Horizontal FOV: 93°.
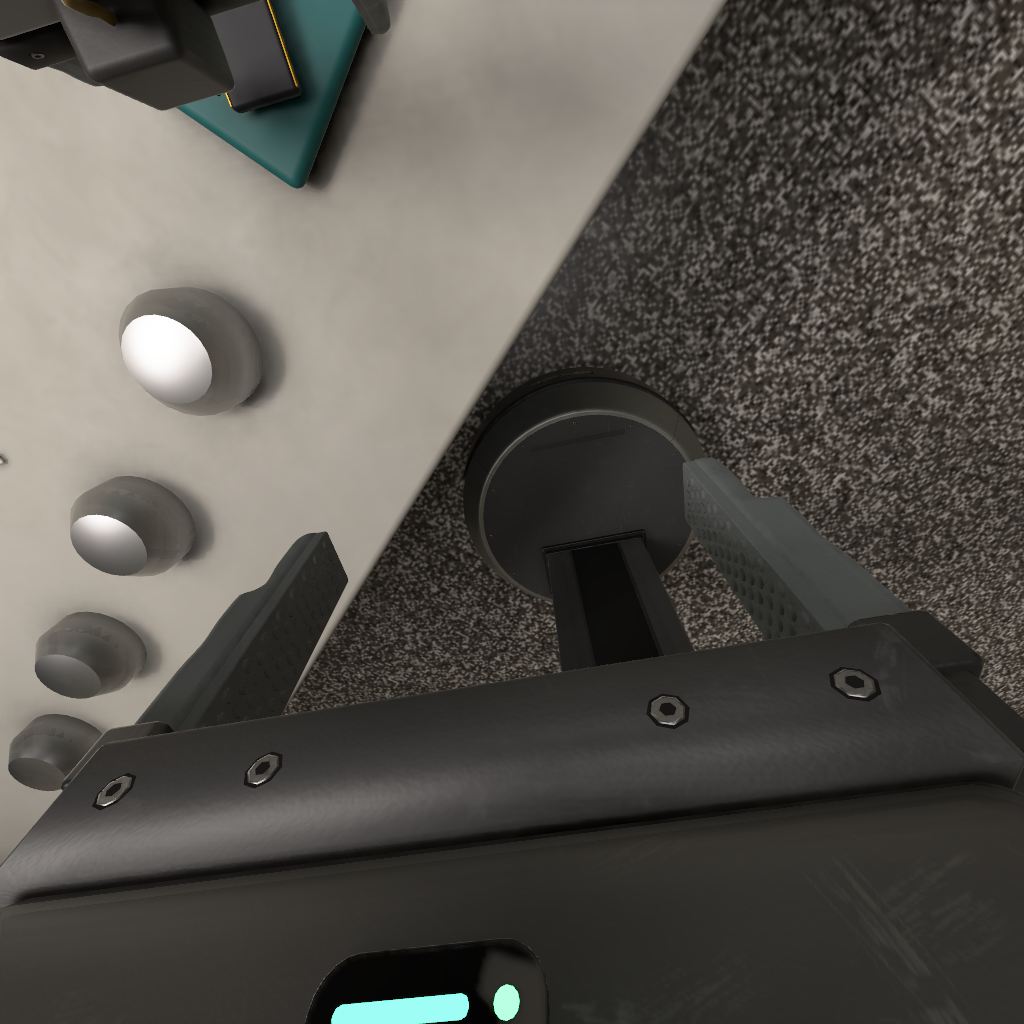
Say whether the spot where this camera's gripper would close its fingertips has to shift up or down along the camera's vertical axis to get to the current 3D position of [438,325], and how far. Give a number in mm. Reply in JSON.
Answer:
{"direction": "up", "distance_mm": 146}

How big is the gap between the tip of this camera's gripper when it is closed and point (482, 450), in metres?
0.881

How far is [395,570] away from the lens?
1.411m

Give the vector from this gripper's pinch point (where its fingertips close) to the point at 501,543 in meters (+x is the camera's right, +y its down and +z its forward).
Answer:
(-0.021, 0.066, 0.920)

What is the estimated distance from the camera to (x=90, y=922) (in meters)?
0.048

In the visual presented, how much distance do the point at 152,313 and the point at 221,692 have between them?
1.100ft

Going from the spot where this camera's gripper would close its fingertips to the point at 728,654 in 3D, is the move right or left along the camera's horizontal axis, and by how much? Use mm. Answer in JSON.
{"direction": "right", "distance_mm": 30}

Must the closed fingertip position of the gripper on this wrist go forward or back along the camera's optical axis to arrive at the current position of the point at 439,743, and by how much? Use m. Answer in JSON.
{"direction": "back", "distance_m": 0.094}

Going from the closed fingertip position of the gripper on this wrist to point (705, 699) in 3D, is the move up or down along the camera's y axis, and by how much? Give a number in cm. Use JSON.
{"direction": "down", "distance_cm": 1.8}

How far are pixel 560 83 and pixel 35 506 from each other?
54.9 cm

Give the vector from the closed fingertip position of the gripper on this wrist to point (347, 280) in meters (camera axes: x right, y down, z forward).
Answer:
(-0.118, -0.173, 0.201)

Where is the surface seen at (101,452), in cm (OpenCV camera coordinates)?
(-35.2, -5.1, 41.4)

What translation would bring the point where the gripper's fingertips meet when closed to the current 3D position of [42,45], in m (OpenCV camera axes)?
(-0.155, -0.160, 0.009)

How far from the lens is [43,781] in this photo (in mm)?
545

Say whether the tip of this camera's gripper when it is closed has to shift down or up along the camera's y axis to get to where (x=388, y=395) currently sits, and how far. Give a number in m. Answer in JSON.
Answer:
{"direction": "up", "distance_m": 0.099}

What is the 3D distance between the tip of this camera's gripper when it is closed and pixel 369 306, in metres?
0.282

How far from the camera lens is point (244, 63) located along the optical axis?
0.889 ft

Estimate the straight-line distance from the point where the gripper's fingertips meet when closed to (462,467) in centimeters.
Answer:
112.3

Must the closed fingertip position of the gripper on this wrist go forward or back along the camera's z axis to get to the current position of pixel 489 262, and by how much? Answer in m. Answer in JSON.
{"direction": "forward", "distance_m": 0.196}

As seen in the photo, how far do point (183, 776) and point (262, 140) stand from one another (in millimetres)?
371
